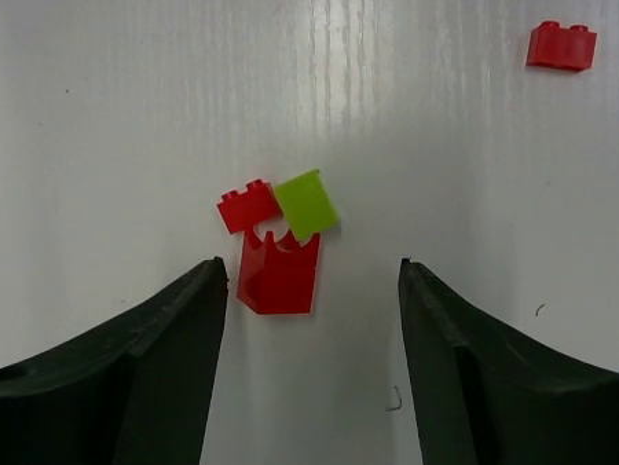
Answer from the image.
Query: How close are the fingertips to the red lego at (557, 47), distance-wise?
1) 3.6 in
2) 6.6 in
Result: 1
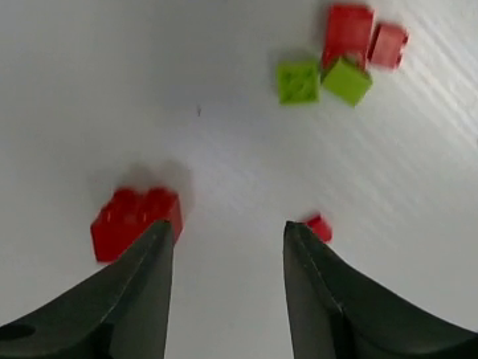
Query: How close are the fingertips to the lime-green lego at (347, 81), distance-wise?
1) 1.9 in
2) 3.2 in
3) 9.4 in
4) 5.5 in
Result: 2
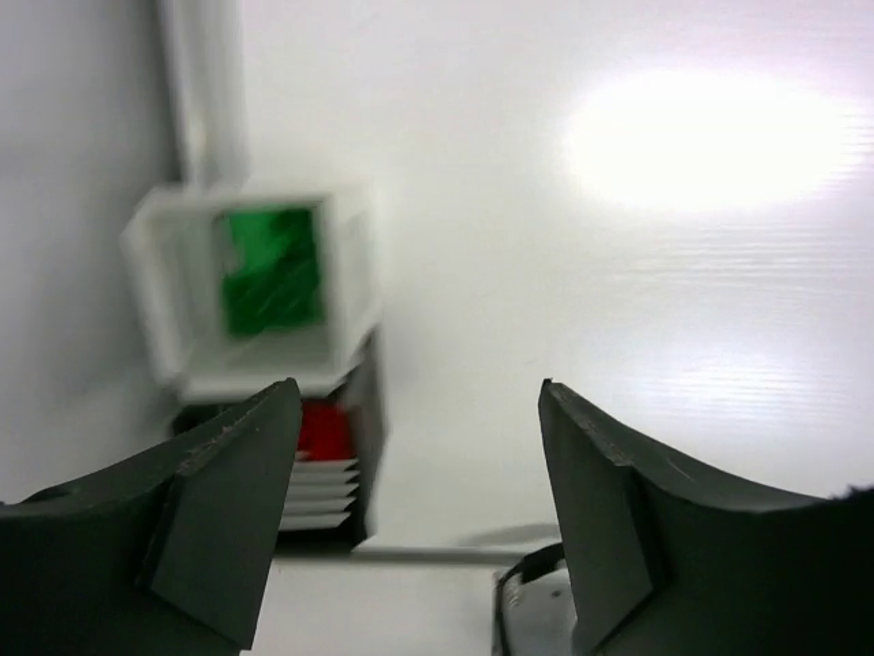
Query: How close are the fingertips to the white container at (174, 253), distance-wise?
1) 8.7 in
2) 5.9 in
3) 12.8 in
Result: 2
